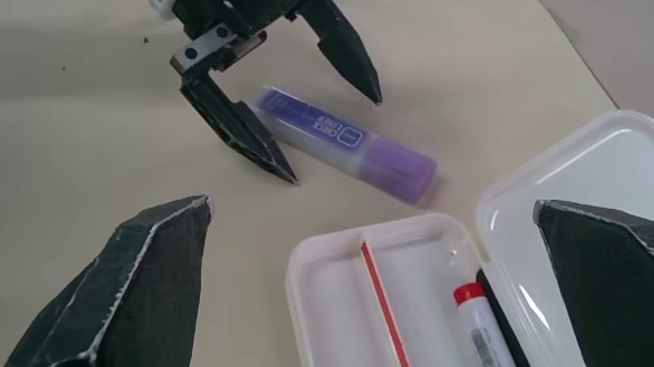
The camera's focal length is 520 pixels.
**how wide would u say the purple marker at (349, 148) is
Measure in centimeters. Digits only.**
2.5

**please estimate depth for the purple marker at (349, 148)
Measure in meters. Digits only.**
0.284

